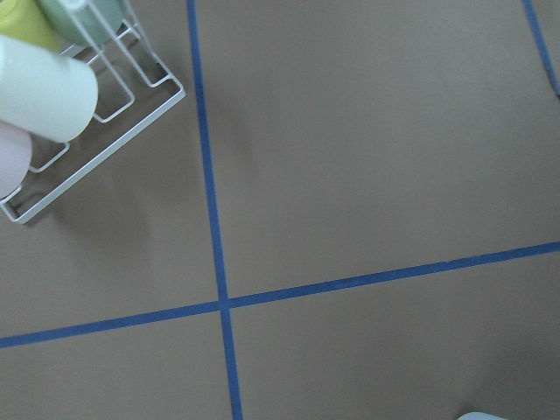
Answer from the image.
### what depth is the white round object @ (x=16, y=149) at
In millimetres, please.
About 343mm

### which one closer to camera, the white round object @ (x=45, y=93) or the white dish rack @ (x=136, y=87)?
The white round object

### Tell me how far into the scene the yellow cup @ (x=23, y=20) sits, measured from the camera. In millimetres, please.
About 322mm

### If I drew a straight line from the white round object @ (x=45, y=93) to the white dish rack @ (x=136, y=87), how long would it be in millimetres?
About 144mm

